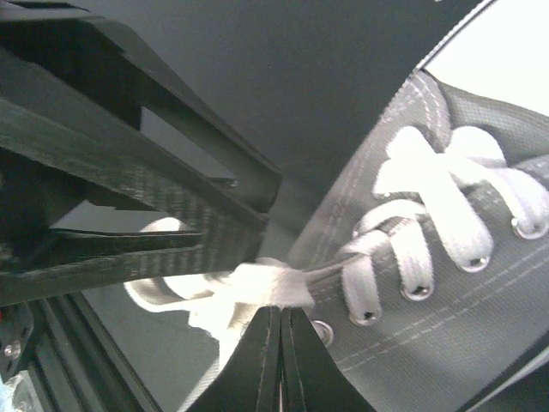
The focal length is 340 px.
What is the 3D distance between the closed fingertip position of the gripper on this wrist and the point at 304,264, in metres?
0.029

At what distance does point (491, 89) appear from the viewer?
0.098 metres

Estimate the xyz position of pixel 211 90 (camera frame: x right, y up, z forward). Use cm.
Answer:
(-4.2, 8.1, 23.4)

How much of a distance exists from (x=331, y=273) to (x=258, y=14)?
19.5 cm

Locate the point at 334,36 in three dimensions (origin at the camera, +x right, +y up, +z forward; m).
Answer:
(0.035, 0.094, 0.184)

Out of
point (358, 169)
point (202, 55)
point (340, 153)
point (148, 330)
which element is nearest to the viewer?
point (358, 169)

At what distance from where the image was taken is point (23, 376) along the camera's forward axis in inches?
11.65

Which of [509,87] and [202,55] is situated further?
[202,55]

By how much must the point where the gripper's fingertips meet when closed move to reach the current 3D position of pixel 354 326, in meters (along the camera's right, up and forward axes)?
(0.022, -0.002, 0.003)

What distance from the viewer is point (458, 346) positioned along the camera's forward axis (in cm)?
9.4

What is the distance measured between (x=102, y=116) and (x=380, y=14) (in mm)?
157

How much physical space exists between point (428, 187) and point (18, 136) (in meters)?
0.095

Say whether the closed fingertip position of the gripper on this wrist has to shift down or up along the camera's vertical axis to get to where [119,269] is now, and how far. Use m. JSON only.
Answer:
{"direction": "up", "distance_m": 0.017}

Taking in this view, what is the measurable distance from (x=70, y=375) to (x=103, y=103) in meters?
0.249

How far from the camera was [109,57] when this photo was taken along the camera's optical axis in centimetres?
10.3

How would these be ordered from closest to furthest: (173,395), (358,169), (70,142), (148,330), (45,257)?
1. (70,142)
2. (45,257)
3. (358,169)
4. (173,395)
5. (148,330)

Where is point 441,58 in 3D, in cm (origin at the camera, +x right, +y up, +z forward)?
(5.9, 5.1, 11.5)

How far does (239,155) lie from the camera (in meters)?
0.110

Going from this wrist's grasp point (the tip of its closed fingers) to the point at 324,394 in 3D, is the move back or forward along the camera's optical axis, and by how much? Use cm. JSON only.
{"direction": "back", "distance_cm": 4.2}

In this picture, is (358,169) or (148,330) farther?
(148,330)

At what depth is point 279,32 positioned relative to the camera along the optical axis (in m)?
0.208

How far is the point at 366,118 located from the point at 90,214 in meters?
0.249

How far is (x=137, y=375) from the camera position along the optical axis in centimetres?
22.4

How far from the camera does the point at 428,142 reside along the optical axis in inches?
3.89

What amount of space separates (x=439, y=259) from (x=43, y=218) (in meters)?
0.110

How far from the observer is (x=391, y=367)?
98 millimetres

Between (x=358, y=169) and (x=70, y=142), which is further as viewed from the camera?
(x=358, y=169)
